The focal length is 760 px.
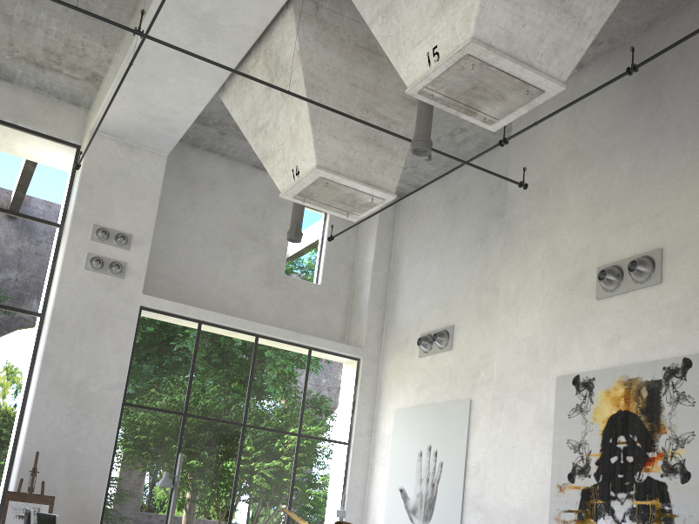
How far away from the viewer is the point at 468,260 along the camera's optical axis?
13874mm

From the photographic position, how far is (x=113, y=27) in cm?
1228

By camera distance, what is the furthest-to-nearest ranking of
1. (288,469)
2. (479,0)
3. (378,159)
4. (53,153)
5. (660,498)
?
(288,469)
(53,153)
(378,159)
(660,498)
(479,0)

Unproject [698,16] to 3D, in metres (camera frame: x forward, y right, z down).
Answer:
(10.12, 4.41, -3.08)

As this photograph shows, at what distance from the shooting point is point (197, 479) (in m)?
28.1

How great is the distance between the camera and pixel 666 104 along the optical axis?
1014cm

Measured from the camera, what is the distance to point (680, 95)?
393 inches

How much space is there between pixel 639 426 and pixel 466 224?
6.10m

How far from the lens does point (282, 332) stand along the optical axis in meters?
14.7

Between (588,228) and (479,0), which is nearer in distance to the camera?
(479,0)

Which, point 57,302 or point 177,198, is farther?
point 177,198

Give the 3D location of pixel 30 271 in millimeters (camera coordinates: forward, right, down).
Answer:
(31564, -13129, 397)

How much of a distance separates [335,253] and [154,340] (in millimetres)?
17494

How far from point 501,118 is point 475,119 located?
0.28 meters

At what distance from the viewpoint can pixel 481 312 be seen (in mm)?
13089

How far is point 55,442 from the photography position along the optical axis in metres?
12.2

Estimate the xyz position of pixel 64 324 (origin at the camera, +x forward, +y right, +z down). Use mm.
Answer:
(12762, -4768, 1045)

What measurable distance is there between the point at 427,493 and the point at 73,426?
6.09 metres

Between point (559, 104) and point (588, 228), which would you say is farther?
point (559, 104)

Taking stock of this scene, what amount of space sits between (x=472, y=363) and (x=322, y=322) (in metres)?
4.17

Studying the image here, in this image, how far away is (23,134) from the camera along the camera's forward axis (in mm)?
28281

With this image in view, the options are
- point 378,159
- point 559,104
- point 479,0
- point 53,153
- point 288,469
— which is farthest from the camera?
point 288,469

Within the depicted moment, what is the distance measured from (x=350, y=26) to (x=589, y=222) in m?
4.19
